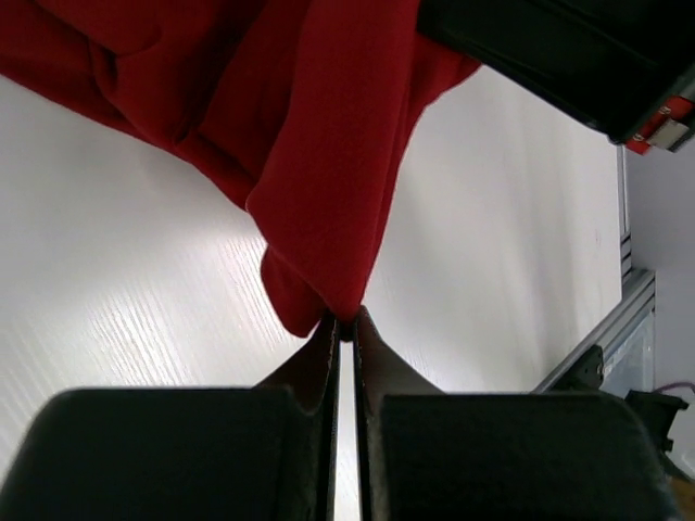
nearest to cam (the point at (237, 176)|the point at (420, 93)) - the point at (420, 93)
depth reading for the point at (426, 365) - 40.1cm
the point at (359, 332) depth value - 11.7cm
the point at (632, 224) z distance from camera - 68.9cm
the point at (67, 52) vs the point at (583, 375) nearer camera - the point at (67, 52)
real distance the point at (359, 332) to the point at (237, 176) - 14.6cm
